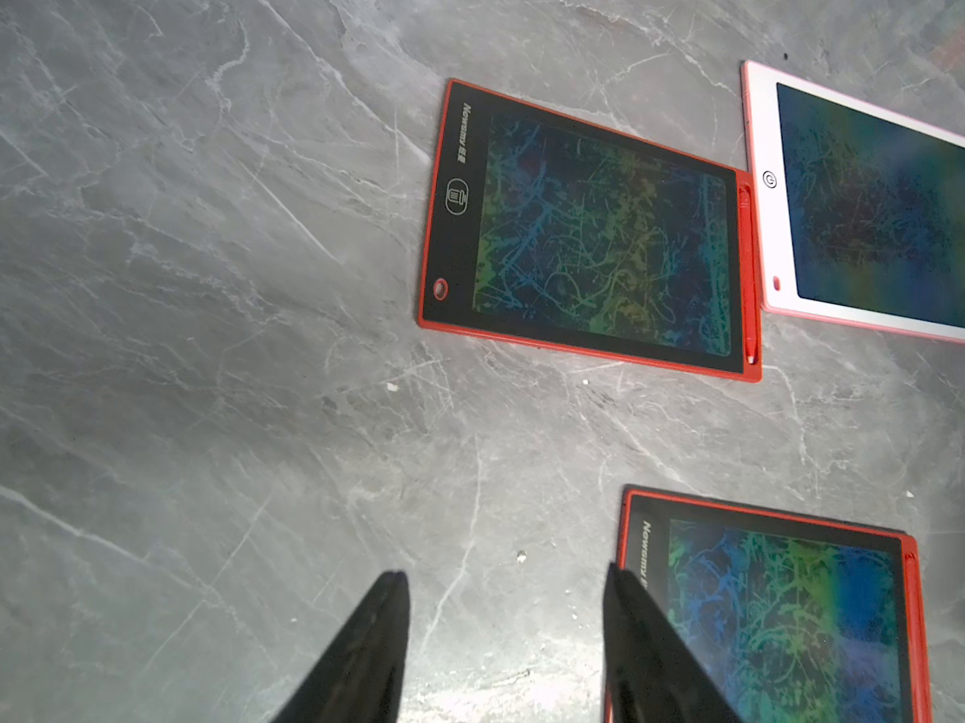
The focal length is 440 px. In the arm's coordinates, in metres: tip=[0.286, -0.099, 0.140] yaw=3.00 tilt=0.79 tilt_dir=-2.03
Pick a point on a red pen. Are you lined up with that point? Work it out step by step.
Red pen: at (749, 276)
Where the gripper would land, going straight down: (441, 525)
Gap right in the image ~ 0.204 m
Gap up in the image ~ 0.142 m
Image right, in the arm's axes = (cos(yaw), sin(yaw)) = (cos(3.00), sin(3.00)) = (-0.990, 0.141)
Image up, in the arm's axes = (-sin(yaw), cos(yaw)) = (-0.141, -0.990)
Move = gap right * image right + gap up * image up = 0.204 * (-0.990, 0.141) + 0.142 * (-0.141, -0.990) = (-0.222, -0.112) m
Goal = tip + move = (0.286, -0.099) + (-0.222, -0.112) = (0.064, -0.211) m
Length of the move = sqrt((-0.222)**2 + (-0.112)**2) = 0.249 m
Lined up (within 0.02 m)? 0.249 >= 0.02, so no
